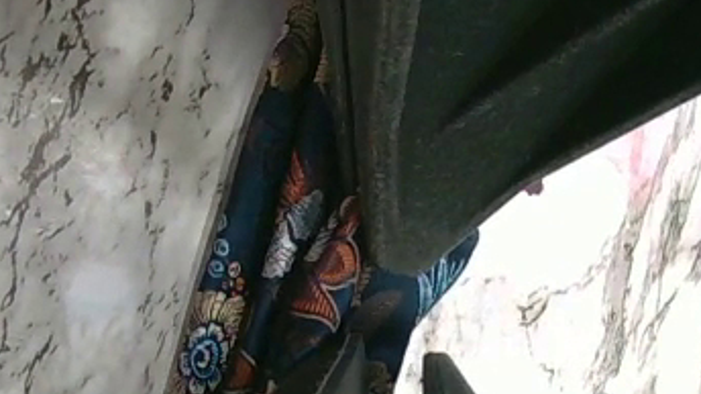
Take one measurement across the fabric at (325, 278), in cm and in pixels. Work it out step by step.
True size ≈ 4.2 cm
Edges: (212, 238), (423, 314)
Size in the image = √((423 - 212)² + (314 - 238)²) = 224 px
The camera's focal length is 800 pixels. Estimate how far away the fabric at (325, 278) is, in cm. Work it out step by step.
Depth = focal length × true size / size in the image = 800 × 4.2 / 224 = 15.0 cm
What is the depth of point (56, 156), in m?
0.118
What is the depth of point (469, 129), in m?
0.118
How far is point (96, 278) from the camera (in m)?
0.124
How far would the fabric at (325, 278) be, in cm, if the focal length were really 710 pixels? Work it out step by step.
Depth = focal length × true size / size in the image = 710 × 4.2 / 224 = 13.3 cm
